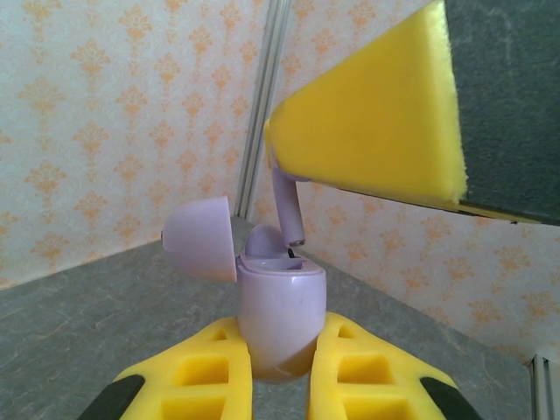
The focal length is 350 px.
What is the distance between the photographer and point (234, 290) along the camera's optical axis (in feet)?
2.077

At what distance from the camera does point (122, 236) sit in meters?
0.698

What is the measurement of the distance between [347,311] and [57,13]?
65.8cm

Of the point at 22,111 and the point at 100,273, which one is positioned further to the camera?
the point at 100,273

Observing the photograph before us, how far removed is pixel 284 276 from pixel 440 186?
3.5cm

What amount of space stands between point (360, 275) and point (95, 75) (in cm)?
66.8

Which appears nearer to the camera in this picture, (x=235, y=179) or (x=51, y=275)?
(x=51, y=275)

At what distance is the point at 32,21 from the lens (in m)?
0.454

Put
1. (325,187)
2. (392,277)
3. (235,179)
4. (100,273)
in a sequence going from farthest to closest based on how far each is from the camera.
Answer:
1. (235,179)
2. (325,187)
3. (392,277)
4. (100,273)

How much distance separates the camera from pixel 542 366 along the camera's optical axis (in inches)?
24.00

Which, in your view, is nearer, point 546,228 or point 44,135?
point 44,135

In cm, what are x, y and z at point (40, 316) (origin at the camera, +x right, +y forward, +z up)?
(-33.5, 48.6, -15.1)

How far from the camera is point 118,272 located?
0.613 metres

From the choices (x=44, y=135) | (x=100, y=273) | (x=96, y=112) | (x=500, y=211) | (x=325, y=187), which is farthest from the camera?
(x=325, y=187)

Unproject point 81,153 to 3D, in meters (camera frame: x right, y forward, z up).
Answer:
(-0.323, 0.570, 0.095)

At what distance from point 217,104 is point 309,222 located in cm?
35.8

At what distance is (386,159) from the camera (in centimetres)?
6.4

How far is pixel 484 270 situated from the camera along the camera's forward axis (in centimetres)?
66.0

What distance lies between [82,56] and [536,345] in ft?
3.029

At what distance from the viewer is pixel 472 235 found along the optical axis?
66.0 centimetres

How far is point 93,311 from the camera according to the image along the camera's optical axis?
0.517m

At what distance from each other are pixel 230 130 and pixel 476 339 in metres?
0.705

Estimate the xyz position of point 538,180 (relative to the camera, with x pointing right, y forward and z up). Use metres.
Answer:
(0.047, 0.060, 0.005)
